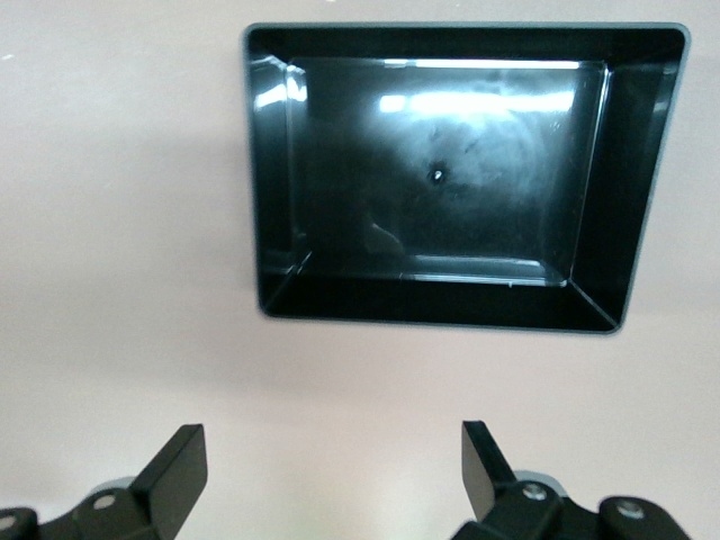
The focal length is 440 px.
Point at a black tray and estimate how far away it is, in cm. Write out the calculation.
Position in the image: (630, 168)
Edge pixels: (252, 179), (654, 178)
Size in the image = √((654 − 252)² + (179 − 178)²) = 402 px
Real size ≈ 33.2 cm
Distance from the camera = focal length × real size / size in the image = 440 × 33.2 / 402 = 36.3 cm
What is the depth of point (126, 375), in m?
0.555
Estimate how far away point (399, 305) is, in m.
0.426
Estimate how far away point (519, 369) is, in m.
0.503
